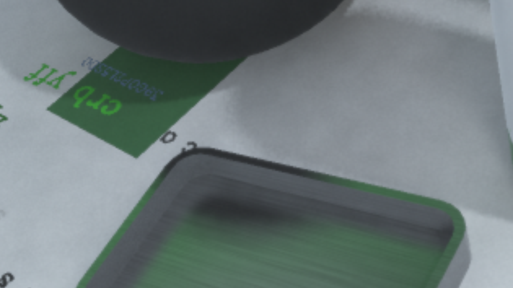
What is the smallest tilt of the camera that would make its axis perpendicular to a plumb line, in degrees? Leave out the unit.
42
